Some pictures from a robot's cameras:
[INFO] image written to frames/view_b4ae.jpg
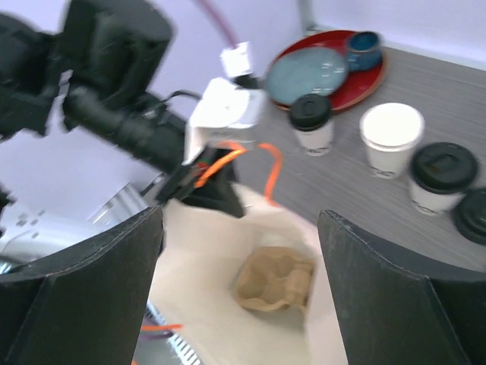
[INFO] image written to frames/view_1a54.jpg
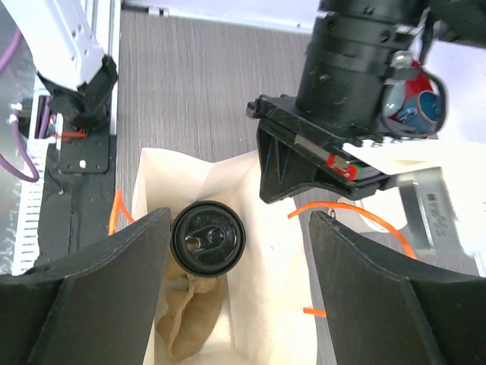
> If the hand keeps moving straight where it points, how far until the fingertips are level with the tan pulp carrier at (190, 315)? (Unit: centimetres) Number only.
4.4
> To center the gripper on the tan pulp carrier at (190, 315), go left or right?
left
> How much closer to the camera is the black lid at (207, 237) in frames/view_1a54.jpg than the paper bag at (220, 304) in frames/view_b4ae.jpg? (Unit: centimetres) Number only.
7.5
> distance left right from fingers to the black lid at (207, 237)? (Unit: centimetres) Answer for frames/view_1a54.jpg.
left by 3.9
